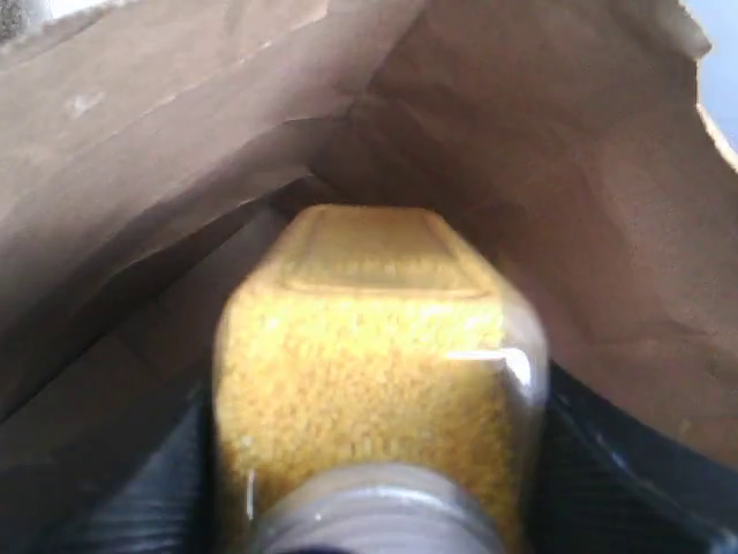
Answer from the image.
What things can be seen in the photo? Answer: A brown paper bag, a container with yellow contents, a rounded greyish part at the bottom edge, and dark blurred shapes on either side.
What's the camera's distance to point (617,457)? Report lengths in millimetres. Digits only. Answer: 73
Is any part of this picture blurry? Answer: Yes, parts of the picture are blurry.
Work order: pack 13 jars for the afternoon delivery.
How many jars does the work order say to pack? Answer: The work order says to pack 13 jars.
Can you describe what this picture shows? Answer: A shiny, see-through container with grainy golden-yellow contents is seen close up against the inside of a creased brown paper bag.
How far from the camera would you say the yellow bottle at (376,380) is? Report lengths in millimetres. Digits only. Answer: 82
